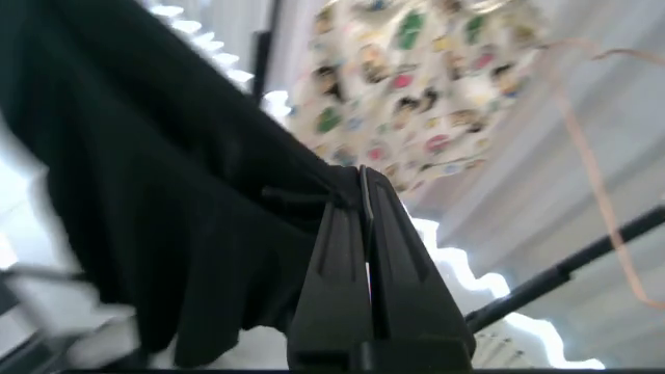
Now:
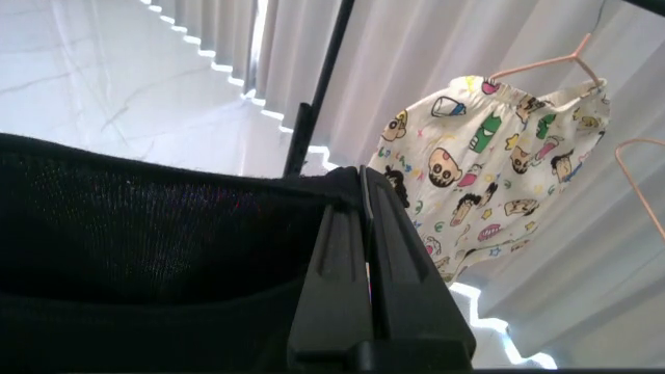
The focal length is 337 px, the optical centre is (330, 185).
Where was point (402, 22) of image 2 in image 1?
out of view
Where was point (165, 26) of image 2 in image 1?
out of view
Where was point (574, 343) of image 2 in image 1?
[517, 260]
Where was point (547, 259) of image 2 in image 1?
[494, 187]
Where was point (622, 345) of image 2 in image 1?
[555, 256]
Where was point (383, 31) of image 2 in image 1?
out of view
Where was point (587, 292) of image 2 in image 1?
[528, 213]
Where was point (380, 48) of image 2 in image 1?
out of view
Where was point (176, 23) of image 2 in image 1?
out of view
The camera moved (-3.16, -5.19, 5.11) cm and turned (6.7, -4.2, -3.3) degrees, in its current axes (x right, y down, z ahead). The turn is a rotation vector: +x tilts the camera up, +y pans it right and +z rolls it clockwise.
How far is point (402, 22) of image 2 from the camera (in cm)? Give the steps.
Same point in image 1: out of view, so can't triangulate
Estimated depth: about 102.4 cm
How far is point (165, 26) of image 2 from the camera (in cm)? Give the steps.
Same point in image 1: out of view, so can't triangulate
Estimated depth: about 214.5 cm
